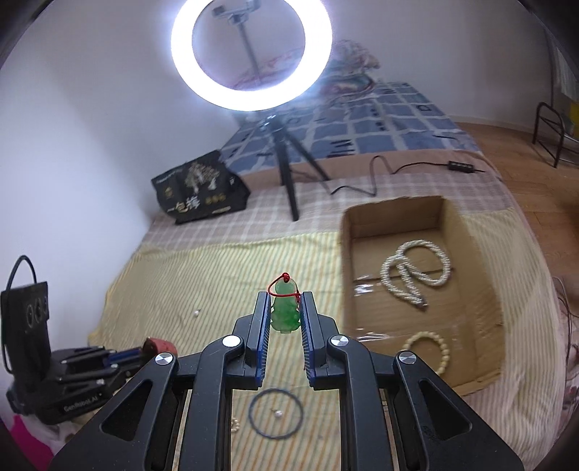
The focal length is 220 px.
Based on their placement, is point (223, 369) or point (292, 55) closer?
point (223, 369)

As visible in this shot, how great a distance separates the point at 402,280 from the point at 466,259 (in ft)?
0.32

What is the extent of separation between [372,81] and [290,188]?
33.20 inches

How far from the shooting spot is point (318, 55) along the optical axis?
0.761 ft

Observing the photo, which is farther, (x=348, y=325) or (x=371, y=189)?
(x=371, y=189)

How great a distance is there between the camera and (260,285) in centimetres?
35.1

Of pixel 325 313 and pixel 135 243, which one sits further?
pixel 135 243

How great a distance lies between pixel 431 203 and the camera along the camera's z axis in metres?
0.28

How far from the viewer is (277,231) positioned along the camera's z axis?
1.385ft

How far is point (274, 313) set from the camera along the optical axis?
0.12 meters

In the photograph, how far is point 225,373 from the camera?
2.38 inches

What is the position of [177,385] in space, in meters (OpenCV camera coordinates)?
(-0.038, 0.052, 0.061)

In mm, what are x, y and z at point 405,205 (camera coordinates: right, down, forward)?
(177, -52, 290)

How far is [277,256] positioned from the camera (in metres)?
0.38

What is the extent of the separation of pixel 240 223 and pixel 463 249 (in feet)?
1.39

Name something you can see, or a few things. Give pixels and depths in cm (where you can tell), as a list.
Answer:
- small pearl stud [278,412]: 21.1 cm
- cable [421,162]
- black tripod [284,166]: 40.1 cm
- pearl necklace [416,275]
- green jade pendant [285,313]: 11.8 cm
- bead bracelet [431,353]

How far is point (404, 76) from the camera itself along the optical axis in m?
1.02

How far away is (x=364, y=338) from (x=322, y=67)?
0.37 metres
